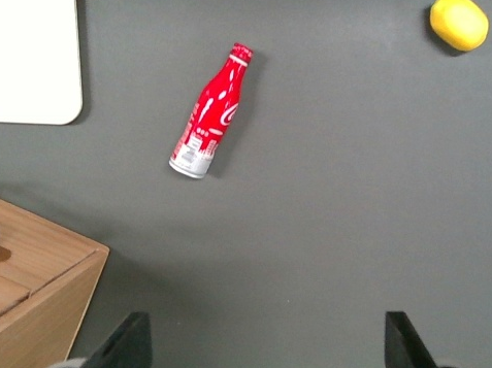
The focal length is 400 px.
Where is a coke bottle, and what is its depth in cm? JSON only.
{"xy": [216, 107], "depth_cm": 52.1}
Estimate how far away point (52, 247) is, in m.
0.529
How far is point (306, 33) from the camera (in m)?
0.538
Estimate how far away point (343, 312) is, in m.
0.612
